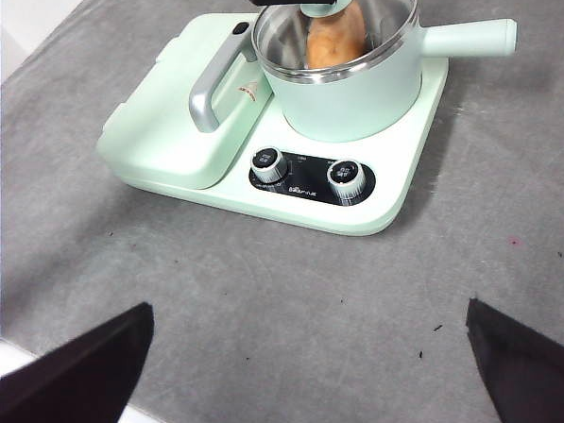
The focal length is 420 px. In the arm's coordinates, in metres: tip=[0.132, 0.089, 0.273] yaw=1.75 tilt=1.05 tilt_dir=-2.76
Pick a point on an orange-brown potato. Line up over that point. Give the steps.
Orange-brown potato: at (336, 35)
Spot straight below the gripper: below the image
Error right in the image ≈ -0.011 m
Error up in the image ≈ 0.316 m
Image right, in the arm's axes = (cos(yaw), sin(yaw)) = (cos(1.75), sin(1.75)) = (-0.178, 0.984)
Image up, in the arm's axes = (-sin(yaw), cos(yaw)) = (-0.984, -0.178)
Move = error right × image right + error up × image up = -0.011 × (-0.178, 0.984) + 0.316 × (-0.984, -0.178) = (-0.309, -0.067) m
Target = tip + move = (0.132, 0.089) + (-0.309, -0.067) = (-0.177, 0.022) m
Distance to move = √((-0.309)² + (-0.067)²) = 0.316 m
Lined up before the move (within 0.02 m)? 0.316 ≥ 0.02, so no
